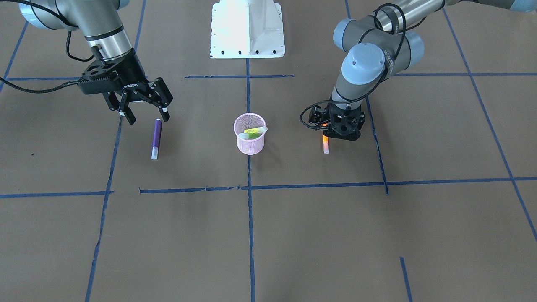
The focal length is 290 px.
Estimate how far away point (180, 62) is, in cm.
100.9
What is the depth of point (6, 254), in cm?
73.5
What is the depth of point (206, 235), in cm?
77.7
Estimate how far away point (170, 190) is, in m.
0.82
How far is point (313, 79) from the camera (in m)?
1.01
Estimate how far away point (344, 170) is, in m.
0.87
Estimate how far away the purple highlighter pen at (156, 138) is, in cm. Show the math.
Endpoints: (154, 159), (159, 118)
Real size ~ 13.2 cm
Apparent size = sqrt((159 - 154)**2 + (159 - 118)**2) = 41 px
Depth = focal length * real size / apparent size = 290 * 13.2 / 41 = 93.4 cm
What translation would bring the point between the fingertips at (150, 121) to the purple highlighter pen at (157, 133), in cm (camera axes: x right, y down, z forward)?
-4.9, 1.8, 17.1
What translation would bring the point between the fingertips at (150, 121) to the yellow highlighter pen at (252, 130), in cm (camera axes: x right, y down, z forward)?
24.2, 1.2, 13.1
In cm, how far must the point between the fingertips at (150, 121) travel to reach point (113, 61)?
17.5
